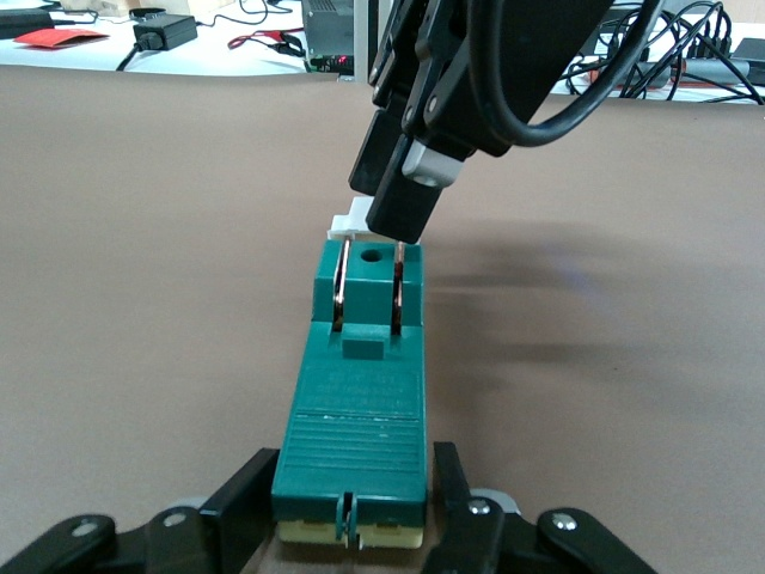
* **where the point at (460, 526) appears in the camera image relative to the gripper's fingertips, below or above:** Below.
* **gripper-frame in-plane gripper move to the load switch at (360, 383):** 0.2 cm to the right and 3.4 cm up.
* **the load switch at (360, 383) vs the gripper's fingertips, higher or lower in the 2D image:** Higher.
